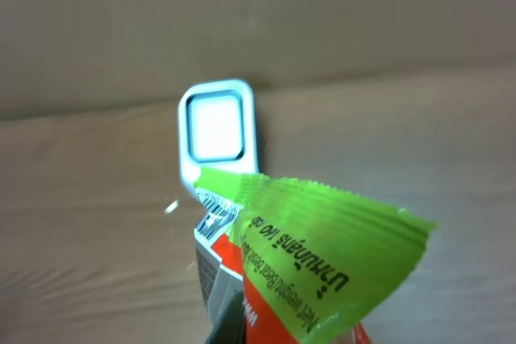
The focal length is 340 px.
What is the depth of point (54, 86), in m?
0.51
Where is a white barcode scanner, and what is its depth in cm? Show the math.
Pixel: (215, 110)
Endpoints: (180, 138), (255, 133)
Apparent size = √((255 − 180)² + (138 − 133)²) = 75 px
True size ≈ 9.1 cm
Depth = focal length × true size ÷ apparent size = 340 × 9.1 ÷ 75 = 41.3 cm
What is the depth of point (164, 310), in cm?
41.5
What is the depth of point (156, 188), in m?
0.48
